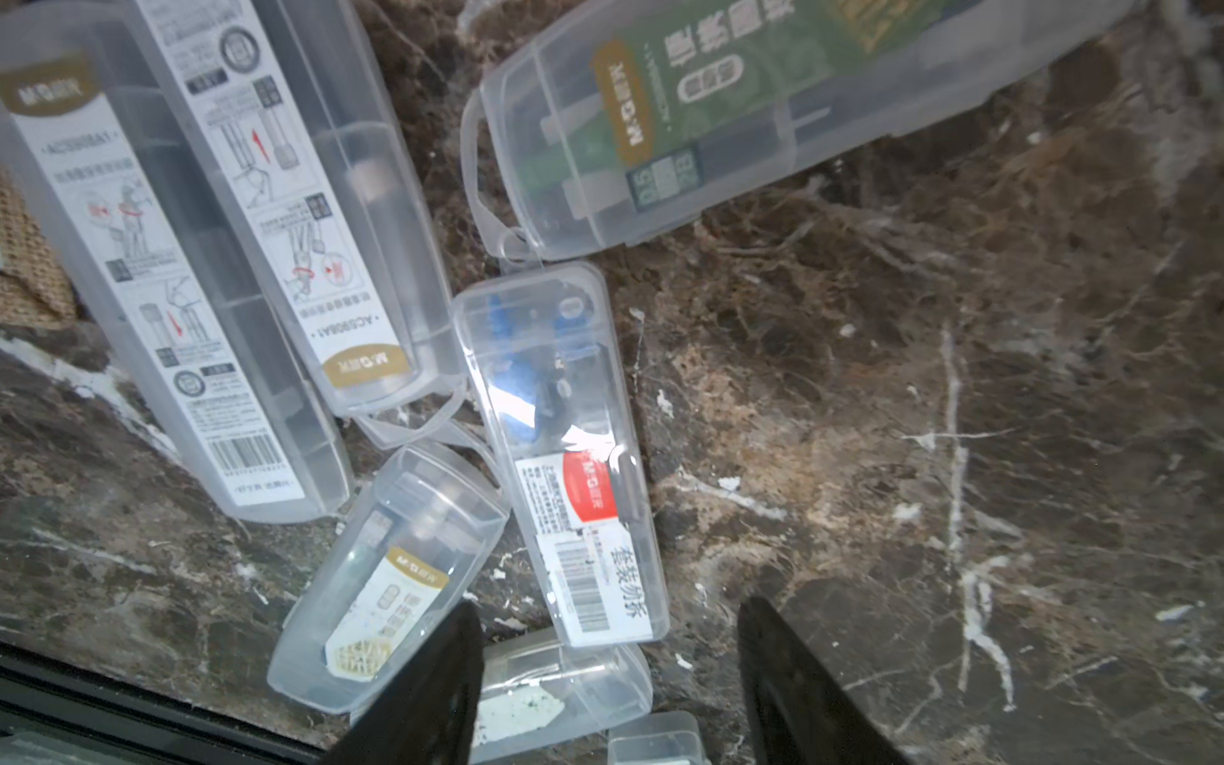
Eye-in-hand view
**Question:** Edge to edge, how wide is the red-labelled case at (568, 476), in cm?
**Answer:** That'd be about 4.2 cm.

**Question:** please estimate depth for the red-labelled case at (568, 476)
Answer in cm.
**Answer:** Its depth is about 12.8 cm.

